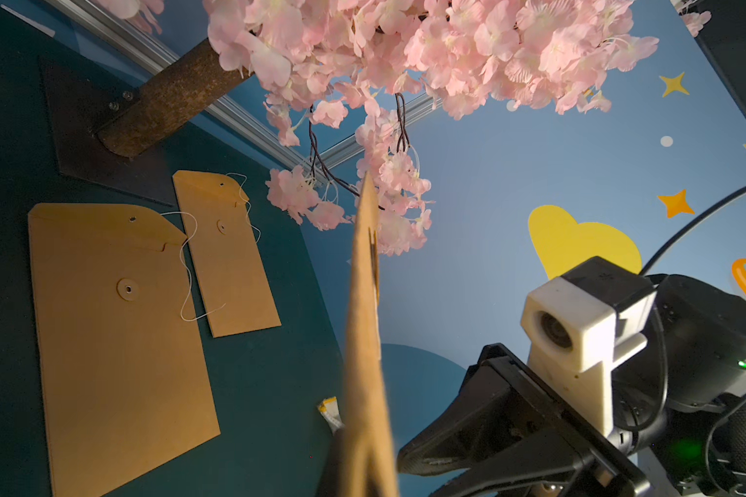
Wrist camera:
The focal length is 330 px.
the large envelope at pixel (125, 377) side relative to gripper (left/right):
left
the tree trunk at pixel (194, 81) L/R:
left
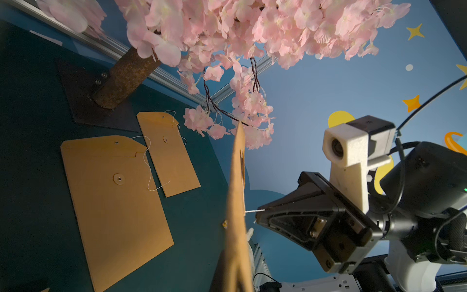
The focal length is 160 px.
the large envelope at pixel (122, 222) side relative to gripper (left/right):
left
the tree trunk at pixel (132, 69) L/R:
left
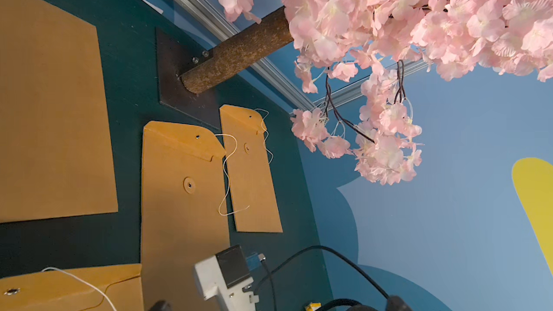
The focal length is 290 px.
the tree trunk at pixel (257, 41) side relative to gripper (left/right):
left
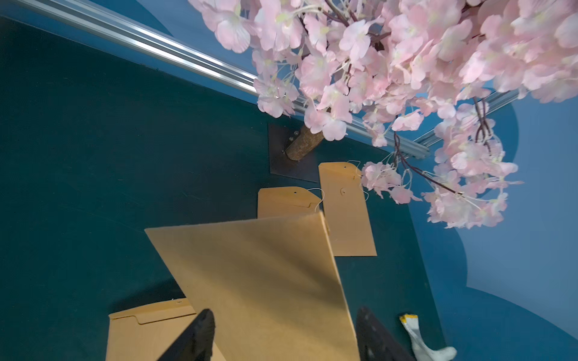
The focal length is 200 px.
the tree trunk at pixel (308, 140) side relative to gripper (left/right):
right
